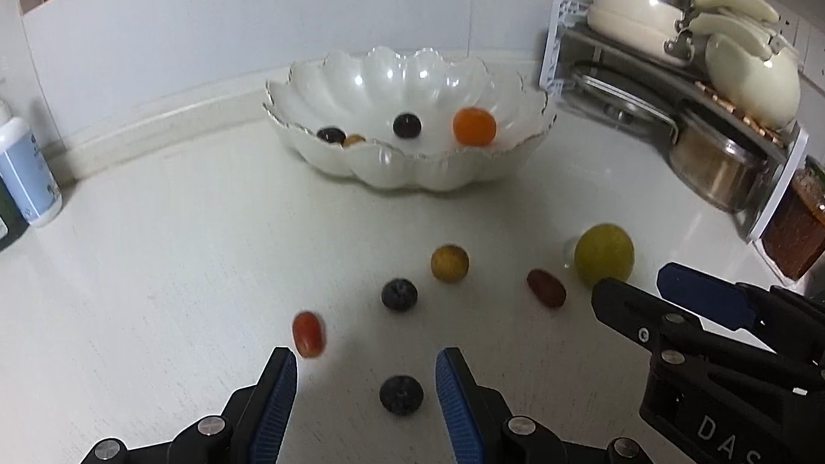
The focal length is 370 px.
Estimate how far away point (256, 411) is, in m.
0.083
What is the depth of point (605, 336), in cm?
20.9
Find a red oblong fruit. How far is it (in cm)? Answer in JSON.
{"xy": [308, 330], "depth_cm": 20.8}
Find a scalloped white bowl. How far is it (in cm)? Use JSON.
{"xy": [358, 95], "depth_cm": 41.9}
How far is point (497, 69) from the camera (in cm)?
49.5
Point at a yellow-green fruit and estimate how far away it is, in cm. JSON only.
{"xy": [604, 252], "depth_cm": 21.6}
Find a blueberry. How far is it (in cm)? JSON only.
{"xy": [401, 394], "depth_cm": 17.9}
